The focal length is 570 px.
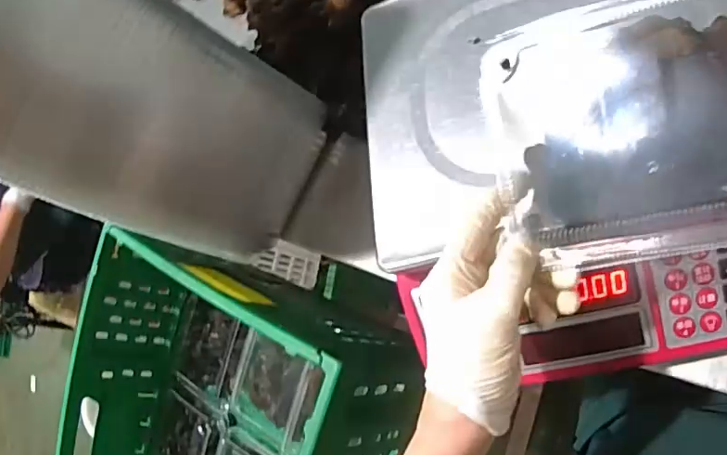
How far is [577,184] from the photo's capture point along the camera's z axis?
281mm

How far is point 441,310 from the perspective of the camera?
0.28 m

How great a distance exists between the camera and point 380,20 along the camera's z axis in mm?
430

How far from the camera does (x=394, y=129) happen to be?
1.304 feet

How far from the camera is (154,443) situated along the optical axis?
2.502 feet

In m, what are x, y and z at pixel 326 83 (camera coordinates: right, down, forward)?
(-0.041, -0.145, 0.566)

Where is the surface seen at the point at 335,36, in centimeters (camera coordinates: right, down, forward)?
(-3.3, -18.8, 54.5)

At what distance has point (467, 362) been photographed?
26.9 cm

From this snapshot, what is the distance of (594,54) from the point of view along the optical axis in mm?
263

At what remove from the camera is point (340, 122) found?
561mm

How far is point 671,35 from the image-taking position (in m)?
0.24

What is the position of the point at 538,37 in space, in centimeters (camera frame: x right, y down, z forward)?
(8.9, -10.1, 27.8)
